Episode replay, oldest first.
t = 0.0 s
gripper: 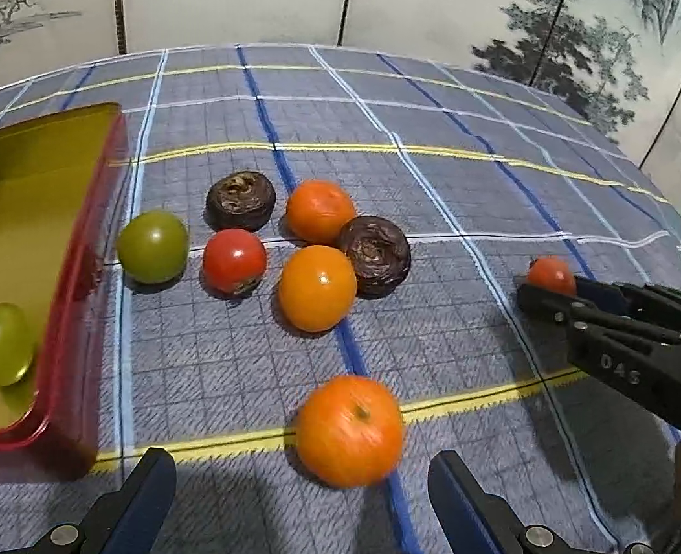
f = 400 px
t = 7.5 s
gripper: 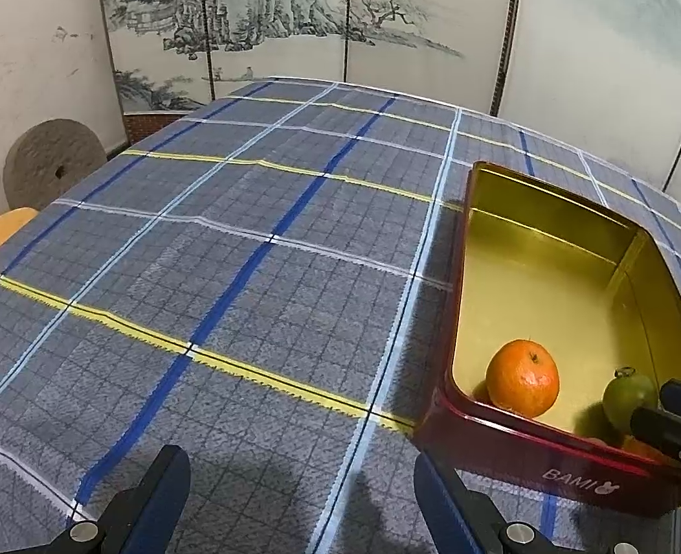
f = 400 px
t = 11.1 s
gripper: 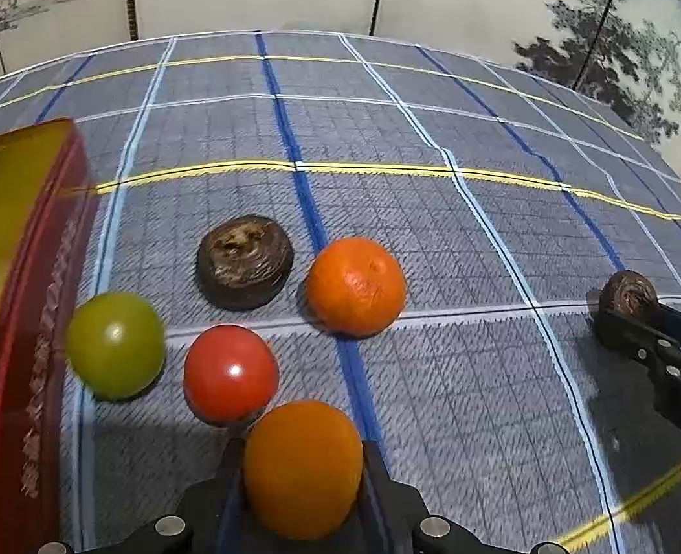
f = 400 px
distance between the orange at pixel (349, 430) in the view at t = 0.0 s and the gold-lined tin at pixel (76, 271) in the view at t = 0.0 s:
12 cm.
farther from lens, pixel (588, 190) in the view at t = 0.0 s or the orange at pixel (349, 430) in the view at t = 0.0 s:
Pixel (588, 190) in the view at t = 0.0 s.
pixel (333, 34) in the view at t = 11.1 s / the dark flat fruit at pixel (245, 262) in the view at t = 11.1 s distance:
44 cm.
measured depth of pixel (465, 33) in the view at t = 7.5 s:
81 cm.
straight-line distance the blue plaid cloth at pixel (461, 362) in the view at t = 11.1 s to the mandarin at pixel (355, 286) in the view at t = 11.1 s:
6 cm.
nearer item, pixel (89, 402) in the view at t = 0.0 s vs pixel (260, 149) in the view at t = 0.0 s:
Pixel (89, 402) in the view at t = 0.0 s.
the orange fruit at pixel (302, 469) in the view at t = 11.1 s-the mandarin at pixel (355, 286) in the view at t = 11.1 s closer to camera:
The orange fruit.
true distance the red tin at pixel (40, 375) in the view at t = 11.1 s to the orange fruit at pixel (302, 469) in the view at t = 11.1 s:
9 cm.
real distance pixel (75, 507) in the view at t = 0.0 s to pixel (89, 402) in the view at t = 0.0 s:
4 cm.
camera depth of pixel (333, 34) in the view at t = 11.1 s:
45 cm.
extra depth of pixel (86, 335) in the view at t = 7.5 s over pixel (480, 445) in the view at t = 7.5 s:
6 cm.
